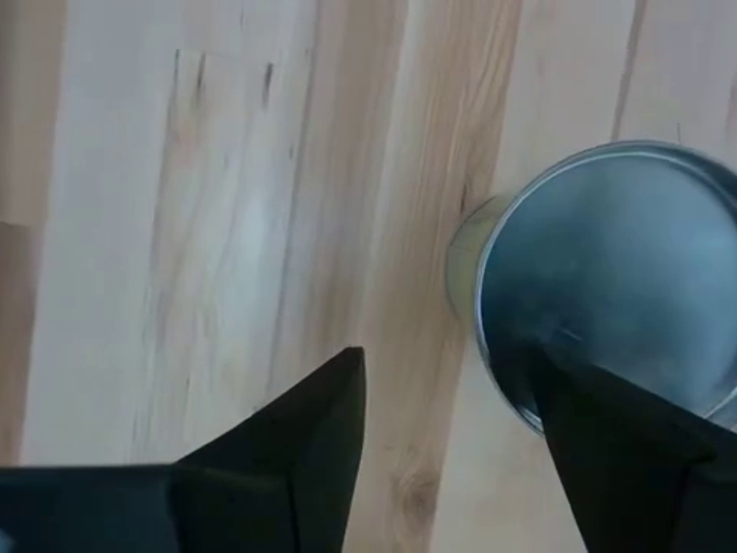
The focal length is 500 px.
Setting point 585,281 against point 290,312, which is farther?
point 290,312

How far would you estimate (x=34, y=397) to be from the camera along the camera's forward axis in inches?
8.39

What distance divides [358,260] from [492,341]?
9.8 cm

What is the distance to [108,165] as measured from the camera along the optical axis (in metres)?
0.205

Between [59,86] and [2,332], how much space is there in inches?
4.01

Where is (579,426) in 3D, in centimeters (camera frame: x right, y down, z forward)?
(3.6, 2.5, 8.1)

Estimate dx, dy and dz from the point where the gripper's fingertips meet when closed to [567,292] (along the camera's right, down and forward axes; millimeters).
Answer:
(27, -17, 0)

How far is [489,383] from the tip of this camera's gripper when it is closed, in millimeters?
99

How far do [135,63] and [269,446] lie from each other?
0.191 meters

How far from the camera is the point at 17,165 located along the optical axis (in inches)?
8.17

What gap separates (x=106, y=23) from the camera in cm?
20.2

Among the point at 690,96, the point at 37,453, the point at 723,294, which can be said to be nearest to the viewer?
the point at 723,294

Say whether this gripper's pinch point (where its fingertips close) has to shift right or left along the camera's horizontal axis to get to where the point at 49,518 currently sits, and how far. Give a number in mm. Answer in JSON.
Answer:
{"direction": "left", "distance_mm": 41}

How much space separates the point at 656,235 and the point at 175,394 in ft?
0.607

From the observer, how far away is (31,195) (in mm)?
208

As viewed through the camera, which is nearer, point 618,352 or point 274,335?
point 618,352

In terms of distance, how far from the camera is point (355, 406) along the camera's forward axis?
0.293 feet

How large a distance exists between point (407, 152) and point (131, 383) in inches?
5.77

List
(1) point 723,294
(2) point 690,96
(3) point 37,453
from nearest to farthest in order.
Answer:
(1) point 723,294 → (2) point 690,96 → (3) point 37,453

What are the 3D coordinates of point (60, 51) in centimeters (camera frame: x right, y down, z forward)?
(-12.0, -8.8, 20.4)

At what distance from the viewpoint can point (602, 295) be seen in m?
0.108

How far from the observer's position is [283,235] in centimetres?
20.2

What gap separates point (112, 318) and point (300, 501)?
17.6 centimetres

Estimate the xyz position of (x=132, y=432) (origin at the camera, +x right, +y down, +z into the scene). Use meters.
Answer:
(-0.097, 0.065, 0.211)

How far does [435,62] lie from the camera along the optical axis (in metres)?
0.194

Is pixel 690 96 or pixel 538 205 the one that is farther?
pixel 690 96

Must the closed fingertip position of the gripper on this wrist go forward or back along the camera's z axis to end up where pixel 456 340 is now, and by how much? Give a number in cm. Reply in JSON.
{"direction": "forward", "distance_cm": 9.1}
